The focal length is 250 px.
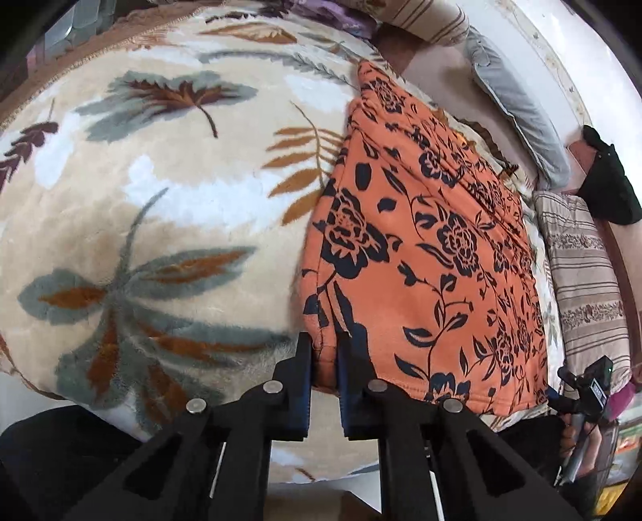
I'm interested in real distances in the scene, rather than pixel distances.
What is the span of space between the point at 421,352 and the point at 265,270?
114mm

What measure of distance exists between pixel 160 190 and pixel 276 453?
0.548ft

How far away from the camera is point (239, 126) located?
0.507 feet

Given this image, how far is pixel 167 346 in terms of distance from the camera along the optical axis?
96mm

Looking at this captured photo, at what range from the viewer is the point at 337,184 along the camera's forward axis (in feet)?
0.551

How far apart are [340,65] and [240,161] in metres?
0.334

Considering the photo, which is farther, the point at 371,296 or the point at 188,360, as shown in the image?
the point at 371,296

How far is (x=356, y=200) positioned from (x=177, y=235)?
12.5 centimetres

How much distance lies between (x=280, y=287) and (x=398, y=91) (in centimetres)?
39.3

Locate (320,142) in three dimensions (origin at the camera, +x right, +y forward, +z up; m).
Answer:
(0.000, 0.193, 0.116)

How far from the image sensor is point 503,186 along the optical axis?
443 millimetres

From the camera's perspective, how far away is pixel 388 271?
16.2 centimetres

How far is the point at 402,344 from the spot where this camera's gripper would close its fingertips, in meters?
0.056

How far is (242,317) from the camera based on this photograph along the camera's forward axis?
0.378ft

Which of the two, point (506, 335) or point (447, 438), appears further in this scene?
point (506, 335)

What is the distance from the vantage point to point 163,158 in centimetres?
11.8

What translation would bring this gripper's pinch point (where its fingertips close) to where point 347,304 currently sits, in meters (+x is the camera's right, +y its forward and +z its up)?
(0.016, 0.007, 0.018)

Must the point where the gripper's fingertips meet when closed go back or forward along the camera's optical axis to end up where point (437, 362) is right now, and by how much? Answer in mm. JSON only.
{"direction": "forward", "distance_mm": 23}

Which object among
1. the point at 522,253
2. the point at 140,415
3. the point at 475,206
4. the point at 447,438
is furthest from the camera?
the point at 522,253

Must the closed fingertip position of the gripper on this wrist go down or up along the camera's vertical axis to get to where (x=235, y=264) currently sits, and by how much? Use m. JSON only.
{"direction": "up", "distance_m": 0.040}

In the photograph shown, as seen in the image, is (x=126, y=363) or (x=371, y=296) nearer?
(x=126, y=363)

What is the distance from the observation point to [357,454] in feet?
0.442

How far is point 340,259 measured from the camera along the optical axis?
5.76 inches

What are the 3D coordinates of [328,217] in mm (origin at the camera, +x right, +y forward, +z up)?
(6, 155, 37)

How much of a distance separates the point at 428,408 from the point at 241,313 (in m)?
0.092

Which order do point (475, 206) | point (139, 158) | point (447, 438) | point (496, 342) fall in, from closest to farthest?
1. point (447, 438)
2. point (139, 158)
3. point (496, 342)
4. point (475, 206)

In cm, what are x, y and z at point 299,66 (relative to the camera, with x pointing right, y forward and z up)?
(-2.8, 24.2, 28.1)
